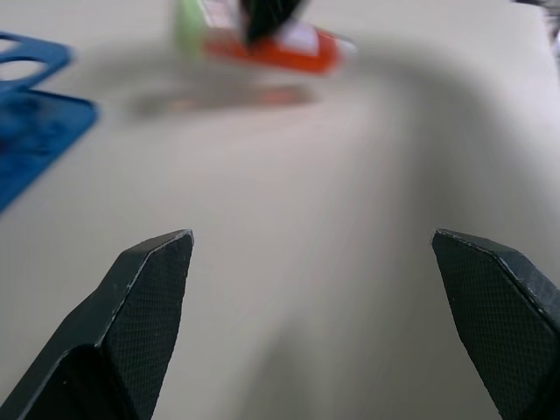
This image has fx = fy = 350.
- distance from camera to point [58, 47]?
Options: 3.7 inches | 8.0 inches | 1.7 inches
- 8.0 inches
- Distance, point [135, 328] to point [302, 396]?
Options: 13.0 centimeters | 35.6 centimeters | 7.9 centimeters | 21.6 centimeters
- 7.9 centimeters
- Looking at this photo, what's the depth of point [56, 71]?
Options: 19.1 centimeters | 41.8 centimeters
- 19.1 centimeters
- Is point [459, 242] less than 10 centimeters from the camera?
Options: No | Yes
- Yes
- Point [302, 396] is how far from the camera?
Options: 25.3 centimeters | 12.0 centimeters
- 12.0 centimeters
